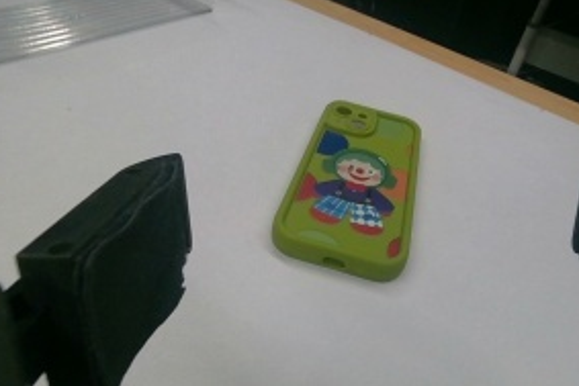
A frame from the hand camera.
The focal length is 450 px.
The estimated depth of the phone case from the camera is 25.4 centimetres.
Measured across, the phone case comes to 7.3 centimetres.
